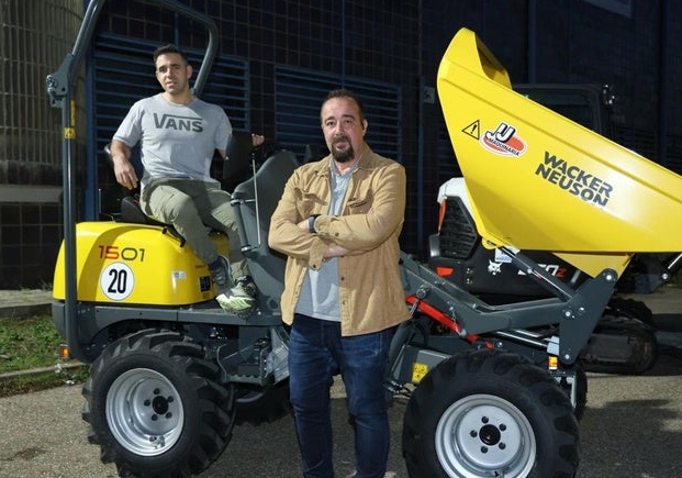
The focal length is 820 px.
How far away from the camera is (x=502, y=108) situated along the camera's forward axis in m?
3.98

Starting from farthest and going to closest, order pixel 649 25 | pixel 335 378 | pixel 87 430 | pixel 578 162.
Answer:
pixel 649 25 → pixel 335 378 → pixel 87 430 → pixel 578 162

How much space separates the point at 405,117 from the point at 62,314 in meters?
10.3

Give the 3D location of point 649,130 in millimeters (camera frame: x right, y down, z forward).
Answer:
(7849, -2765, 20816)

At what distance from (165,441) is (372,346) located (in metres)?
1.49

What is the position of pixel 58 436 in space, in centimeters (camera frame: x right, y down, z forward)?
(-180, 126, 527)

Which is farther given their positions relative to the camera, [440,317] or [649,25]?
[649,25]

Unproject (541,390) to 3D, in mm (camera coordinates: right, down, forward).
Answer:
(935, 705, 3801)

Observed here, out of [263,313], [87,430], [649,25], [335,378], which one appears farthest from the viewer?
[649,25]

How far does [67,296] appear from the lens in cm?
457

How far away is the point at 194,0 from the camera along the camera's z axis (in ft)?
36.6

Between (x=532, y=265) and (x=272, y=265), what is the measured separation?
142cm

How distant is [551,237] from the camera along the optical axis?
4.04 m

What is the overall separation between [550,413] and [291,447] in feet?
6.21

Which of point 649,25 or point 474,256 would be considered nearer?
point 474,256

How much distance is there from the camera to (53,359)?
274 inches

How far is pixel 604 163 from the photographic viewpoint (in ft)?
12.4

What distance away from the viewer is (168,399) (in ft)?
14.9

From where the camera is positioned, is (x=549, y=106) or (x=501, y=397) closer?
(x=501, y=397)

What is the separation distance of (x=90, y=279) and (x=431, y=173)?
10.6 m

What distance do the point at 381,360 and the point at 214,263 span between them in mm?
1364

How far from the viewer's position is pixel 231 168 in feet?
15.6

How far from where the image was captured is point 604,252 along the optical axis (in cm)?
401
